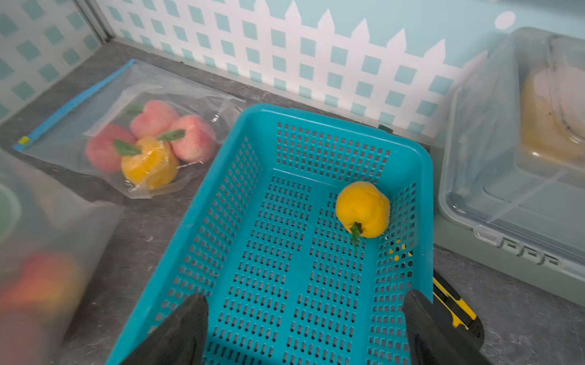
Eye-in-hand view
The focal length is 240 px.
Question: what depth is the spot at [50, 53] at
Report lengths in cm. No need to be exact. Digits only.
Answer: 56

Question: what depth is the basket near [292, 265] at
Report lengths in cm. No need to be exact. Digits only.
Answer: 35

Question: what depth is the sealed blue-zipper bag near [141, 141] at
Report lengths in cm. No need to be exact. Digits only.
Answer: 38

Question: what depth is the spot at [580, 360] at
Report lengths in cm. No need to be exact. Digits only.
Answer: 29

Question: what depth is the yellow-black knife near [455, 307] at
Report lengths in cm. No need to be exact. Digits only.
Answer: 31

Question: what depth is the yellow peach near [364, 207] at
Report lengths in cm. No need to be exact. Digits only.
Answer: 32

